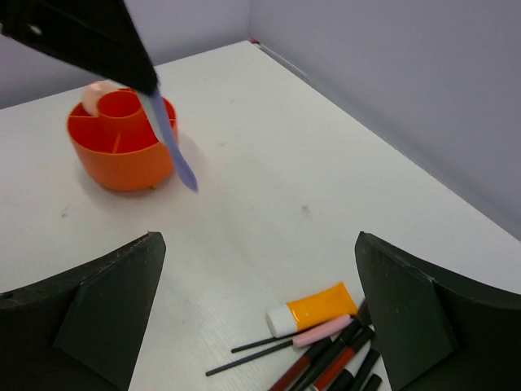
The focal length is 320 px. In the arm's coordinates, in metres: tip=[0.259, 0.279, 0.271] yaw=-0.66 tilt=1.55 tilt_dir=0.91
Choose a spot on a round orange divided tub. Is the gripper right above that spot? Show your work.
Round orange divided tub: at (120, 145)
Spot straight below the gripper: (227, 367)
Offset right in the image ~ -0.168 m
Offset up in the image ~ 0.252 m
Image right, in the arm's axes = (cos(yaw), sin(yaw)) = (cos(-0.66), sin(-0.66)) = (0.790, -0.613)
Image up, in the arm's axes = (-sin(yaw), cos(yaw)) = (0.613, 0.790)
Move = offset right * image right + offset up * image up = -0.168 * (0.790, -0.613) + 0.252 * (0.613, 0.790) = (0.022, 0.302) m
New position = tip + move = (0.259, 0.279) + (0.022, 0.302) = (0.281, 0.581) m
Distance to move = sqrt(0.022**2 + 0.302**2) = 0.303 m
Lined up (within 0.02 m)? 0.303 >= 0.02, so no
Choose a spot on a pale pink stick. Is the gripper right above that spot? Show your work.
Pale pink stick: at (327, 331)
Spot straight below the gripper: (227, 367)
Offset right in the image ~ 0.115 m
Offset up in the image ~ 0.040 m
Image right, in the arm's axes = (cos(yaw), sin(yaw)) = (cos(-0.66), sin(-0.66)) = (0.790, -0.613)
Image up, in the arm's axes = (-sin(yaw), cos(yaw)) = (0.613, 0.790)
Move = offset right * image right + offset up * image up = 0.115 * (0.790, -0.613) + 0.040 * (0.613, 0.790) = (0.115, -0.039) m
New position = tip + move = (0.259, 0.279) + (0.115, -0.039) = (0.374, 0.240) m
Distance to move = sqrt(0.115**2 + (-0.039)**2) = 0.121 m
Lined up (within 0.02 m)? 0.121 >= 0.02, so no
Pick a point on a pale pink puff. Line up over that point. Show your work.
Pale pink puff: at (97, 94)
Spot straight below the gripper: (227, 367)
Offset right in the image ~ -0.218 m
Offset up in the image ~ 0.326 m
Image right, in the arm's axes = (cos(yaw), sin(yaw)) = (cos(-0.66), sin(-0.66)) = (0.790, -0.613)
Image up, in the arm's axes = (-sin(yaw), cos(yaw)) = (0.613, 0.790)
Move = offset right * image right + offset up * image up = -0.218 * (0.790, -0.613) + 0.326 * (0.613, 0.790) = (0.028, 0.391) m
New position = tip + move = (0.259, 0.279) + (0.028, 0.391) = (0.287, 0.670) m
Distance to move = sqrt(0.028**2 + 0.391**2) = 0.392 m
Already lined up (within 0.02 m)? 0.392 >= 0.02, so no
